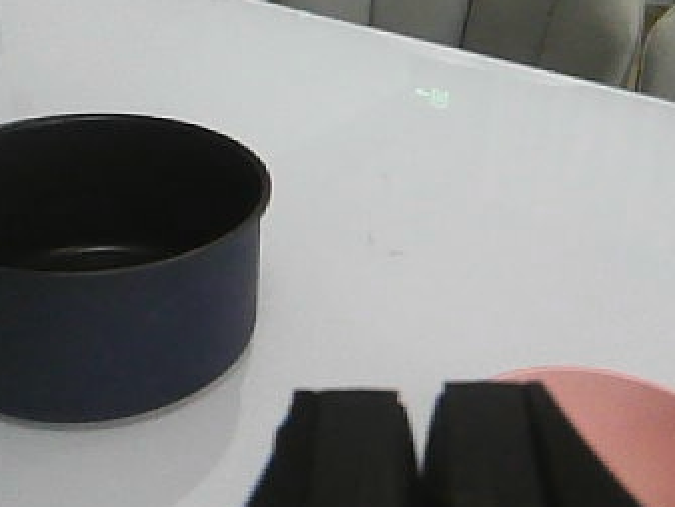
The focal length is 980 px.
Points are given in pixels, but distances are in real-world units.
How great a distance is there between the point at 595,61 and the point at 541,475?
105.7 cm

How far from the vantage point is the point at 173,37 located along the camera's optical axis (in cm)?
94.8

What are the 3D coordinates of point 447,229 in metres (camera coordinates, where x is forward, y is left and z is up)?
(0.643, -0.072, 0.016)

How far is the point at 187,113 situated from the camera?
791 mm

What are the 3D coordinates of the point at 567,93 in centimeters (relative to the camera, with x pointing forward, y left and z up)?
(87.9, -20.9, 14.5)

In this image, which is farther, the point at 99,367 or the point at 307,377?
the point at 307,377

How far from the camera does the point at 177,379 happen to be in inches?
18.35

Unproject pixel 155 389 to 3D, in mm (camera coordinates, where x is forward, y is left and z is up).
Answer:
(462, 83, -62)

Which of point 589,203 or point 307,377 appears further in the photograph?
point 589,203

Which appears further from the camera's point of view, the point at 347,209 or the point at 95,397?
the point at 347,209

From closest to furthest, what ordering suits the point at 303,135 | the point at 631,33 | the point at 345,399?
the point at 345,399, the point at 303,135, the point at 631,33

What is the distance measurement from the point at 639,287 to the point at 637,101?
32.9cm

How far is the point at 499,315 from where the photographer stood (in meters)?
0.557

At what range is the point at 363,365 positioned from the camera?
1.666 ft

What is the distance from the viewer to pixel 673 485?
0.390 m

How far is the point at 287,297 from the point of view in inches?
22.06

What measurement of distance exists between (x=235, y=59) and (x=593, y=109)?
32.8 centimetres

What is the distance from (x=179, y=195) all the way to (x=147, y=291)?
0.500 feet

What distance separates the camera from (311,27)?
0.997 m

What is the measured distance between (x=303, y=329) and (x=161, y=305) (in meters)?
0.116

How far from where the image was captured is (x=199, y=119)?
2.560 feet

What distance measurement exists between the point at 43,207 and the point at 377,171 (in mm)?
248

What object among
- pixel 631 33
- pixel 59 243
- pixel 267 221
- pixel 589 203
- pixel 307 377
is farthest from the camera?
pixel 631 33
